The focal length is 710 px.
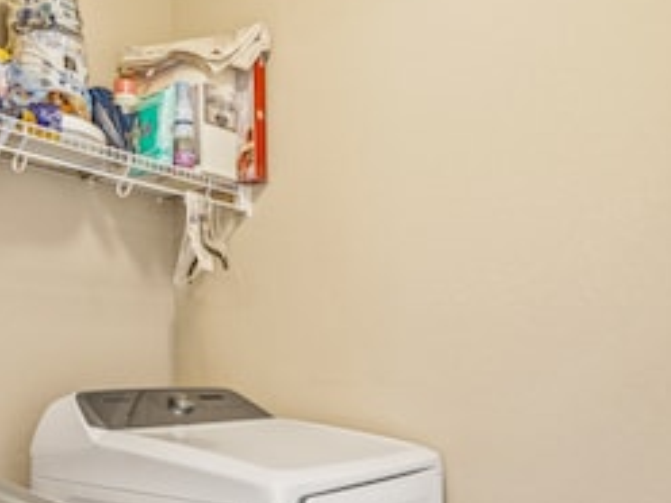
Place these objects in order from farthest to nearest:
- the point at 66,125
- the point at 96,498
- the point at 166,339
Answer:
1. the point at 166,339
2. the point at 66,125
3. the point at 96,498

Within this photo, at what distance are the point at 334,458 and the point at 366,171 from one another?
2.96 ft

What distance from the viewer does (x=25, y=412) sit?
1.85 meters

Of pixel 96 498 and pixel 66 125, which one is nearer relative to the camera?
pixel 96 498

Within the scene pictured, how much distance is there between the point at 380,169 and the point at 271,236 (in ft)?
1.31

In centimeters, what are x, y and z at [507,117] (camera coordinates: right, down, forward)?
(40, -31, 195)

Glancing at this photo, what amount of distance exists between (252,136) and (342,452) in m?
1.09

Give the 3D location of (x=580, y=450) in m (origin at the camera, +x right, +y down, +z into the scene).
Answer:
(0.56, 0.48, 1.73)

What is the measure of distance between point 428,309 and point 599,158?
52cm

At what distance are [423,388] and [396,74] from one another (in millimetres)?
873

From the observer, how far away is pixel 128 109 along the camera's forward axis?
2135mm

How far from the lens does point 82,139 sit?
179cm

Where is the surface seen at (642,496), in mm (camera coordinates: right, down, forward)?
(667, 557, 1651)

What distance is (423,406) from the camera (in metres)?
1.93

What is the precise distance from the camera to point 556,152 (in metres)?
1.87

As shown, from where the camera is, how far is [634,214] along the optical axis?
1.76 meters

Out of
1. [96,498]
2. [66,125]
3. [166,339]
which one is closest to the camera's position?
[96,498]

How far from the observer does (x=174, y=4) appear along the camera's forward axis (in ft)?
8.74

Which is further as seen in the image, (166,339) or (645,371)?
(166,339)

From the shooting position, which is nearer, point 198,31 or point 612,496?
point 612,496

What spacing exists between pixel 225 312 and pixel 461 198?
827 millimetres

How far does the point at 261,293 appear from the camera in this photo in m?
2.25

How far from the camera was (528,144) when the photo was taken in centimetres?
190
